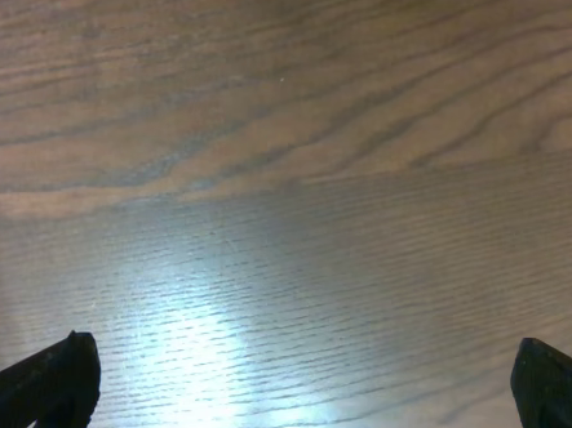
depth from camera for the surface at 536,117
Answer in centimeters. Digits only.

23.9

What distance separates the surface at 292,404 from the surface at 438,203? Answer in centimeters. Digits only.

16.3

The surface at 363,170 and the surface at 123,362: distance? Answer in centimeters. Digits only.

19.6

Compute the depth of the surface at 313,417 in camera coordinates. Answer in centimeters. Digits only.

28.0

